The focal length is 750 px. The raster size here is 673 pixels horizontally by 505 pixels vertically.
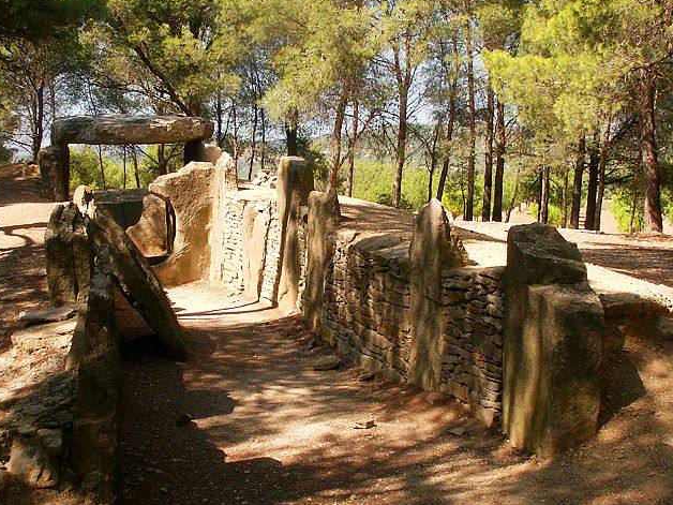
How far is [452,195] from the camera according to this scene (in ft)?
147

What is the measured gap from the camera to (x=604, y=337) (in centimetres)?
633

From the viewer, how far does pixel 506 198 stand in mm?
49487

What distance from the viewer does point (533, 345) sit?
598 centimetres

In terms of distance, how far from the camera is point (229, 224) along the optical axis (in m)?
15.0

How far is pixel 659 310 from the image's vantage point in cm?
661

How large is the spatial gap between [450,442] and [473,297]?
134 cm

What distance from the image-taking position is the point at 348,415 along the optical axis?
7935 mm

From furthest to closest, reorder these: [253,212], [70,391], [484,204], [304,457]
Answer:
[484,204] > [253,212] > [304,457] > [70,391]

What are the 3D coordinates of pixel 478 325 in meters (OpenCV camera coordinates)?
(1.32, 0.68, 7.04)

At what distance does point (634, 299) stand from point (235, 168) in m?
10.2

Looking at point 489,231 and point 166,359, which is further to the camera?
point 489,231

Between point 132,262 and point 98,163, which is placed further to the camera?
point 98,163

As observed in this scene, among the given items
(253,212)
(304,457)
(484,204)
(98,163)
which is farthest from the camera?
(98,163)

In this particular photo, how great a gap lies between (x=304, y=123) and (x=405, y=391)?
74.7 ft

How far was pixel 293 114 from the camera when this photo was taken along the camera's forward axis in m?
25.0

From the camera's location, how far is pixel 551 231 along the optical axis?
640cm

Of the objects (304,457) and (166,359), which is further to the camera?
(166,359)

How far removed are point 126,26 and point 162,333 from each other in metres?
21.2

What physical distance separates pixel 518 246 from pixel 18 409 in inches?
160

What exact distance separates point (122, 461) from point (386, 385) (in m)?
3.47

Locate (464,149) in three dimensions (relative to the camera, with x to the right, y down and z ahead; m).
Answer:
(4.85, -3.90, 28.61)

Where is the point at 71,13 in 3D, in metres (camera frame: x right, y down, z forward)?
(-5.91, -5.33, 16.45)
